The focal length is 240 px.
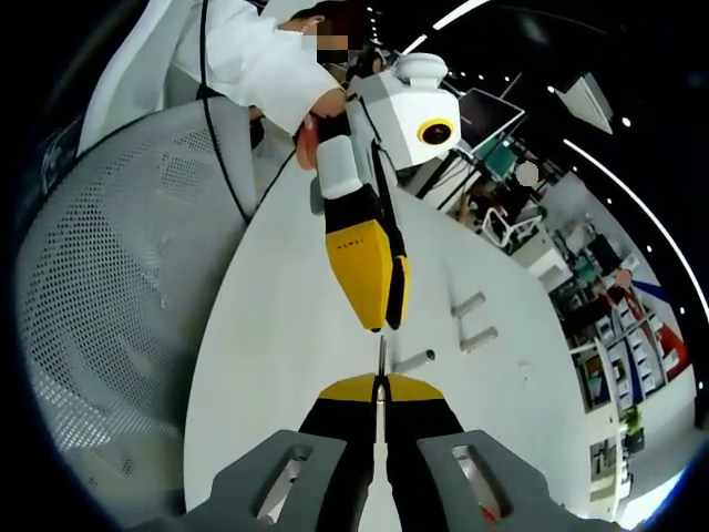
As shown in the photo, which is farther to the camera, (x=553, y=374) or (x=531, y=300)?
(x=531, y=300)

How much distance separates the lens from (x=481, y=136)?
568mm

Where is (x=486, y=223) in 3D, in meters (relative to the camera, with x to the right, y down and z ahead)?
(1.143, -0.458, 2.041)

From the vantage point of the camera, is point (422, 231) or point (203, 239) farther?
point (422, 231)

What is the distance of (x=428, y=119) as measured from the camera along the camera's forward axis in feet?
0.43

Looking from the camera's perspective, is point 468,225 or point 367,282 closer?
point 367,282

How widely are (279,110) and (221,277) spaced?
203mm

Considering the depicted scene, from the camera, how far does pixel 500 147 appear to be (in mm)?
1441

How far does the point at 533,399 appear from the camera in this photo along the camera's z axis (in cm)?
37.5

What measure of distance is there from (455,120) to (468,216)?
221.4 centimetres

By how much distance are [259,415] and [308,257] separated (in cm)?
20.3

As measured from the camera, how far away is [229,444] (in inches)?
5.16

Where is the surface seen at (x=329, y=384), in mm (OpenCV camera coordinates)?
(-41, 117, 218)

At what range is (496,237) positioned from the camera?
6.751 feet

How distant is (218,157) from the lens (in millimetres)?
197

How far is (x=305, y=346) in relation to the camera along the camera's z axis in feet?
0.76

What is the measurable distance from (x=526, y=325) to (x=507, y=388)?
281 millimetres
